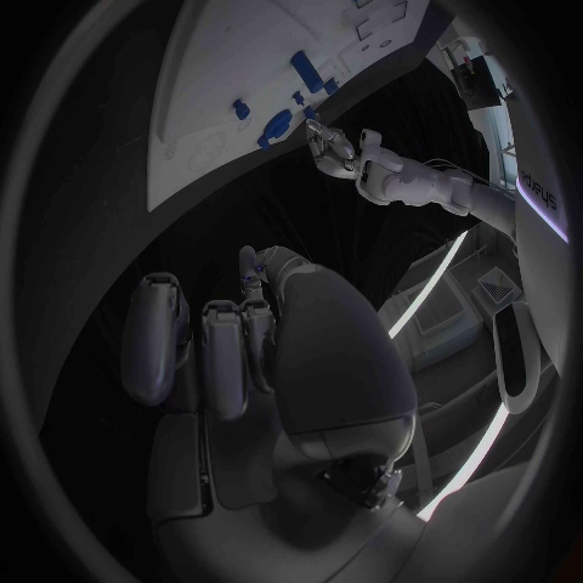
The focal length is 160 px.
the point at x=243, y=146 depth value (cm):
25
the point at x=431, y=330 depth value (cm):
145
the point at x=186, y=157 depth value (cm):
15
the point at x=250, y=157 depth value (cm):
33
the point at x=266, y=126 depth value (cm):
24
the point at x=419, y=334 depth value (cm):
150
